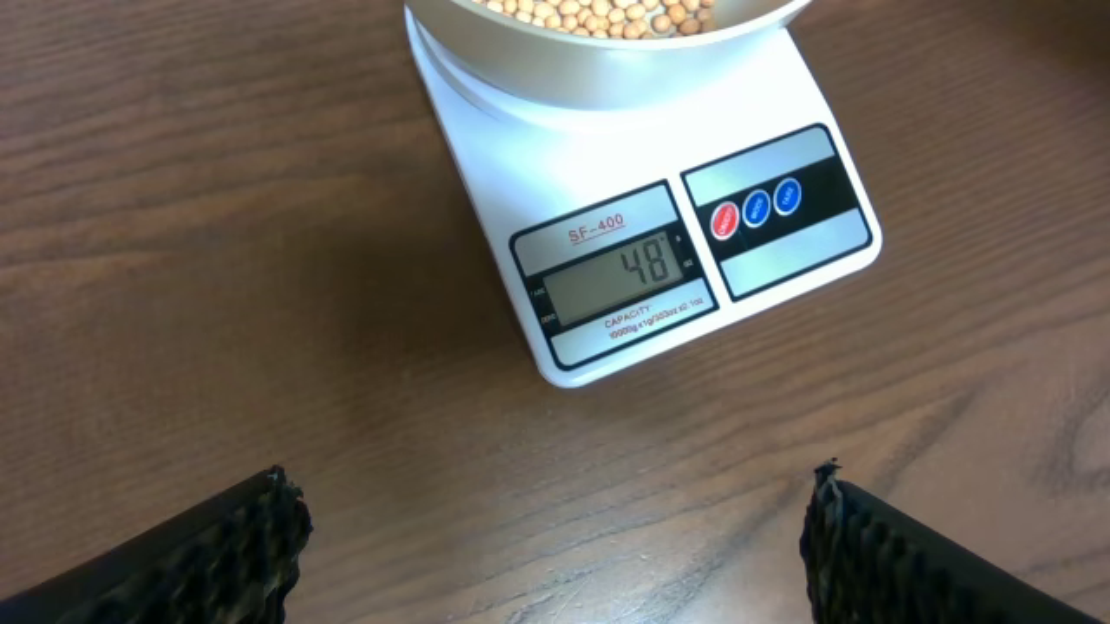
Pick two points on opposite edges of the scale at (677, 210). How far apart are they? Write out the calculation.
Physical span: about 15.1 cm
Edge pixels: (474, 205), (809, 71)
Span in the image = sqrt((809 - 474)^2 + (205 - 71)^2) = 361 px
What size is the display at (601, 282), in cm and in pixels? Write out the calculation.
Physical span: about 5.1 cm
Edge pixels: (551, 302), (674, 253)
Span in the image = sqrt((674 - 551)^2 + (302 - 253)^2) = 132 px
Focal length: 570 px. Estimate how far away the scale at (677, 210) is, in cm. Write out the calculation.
Depth = focal length * physical span / span in the image = 570 * 15.1 / 361 = 23.8 cm
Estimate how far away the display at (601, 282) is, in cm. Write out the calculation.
Depth = focal length * physical span / span in the image = 570 * 5.1 / 132 = 22.0 cm
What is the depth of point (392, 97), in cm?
24.4
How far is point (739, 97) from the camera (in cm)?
23.0
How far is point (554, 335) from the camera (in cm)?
21.1
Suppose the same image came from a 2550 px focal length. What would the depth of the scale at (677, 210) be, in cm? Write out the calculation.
Depth = focal length * physical span / span in the image = 2550 * 15.1 / 361 = 106.7 cm
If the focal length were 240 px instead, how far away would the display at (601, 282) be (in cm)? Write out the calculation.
Depth = focal length * physical span / span in the image = 240 * 5.1 / 132 = 9.3 cm
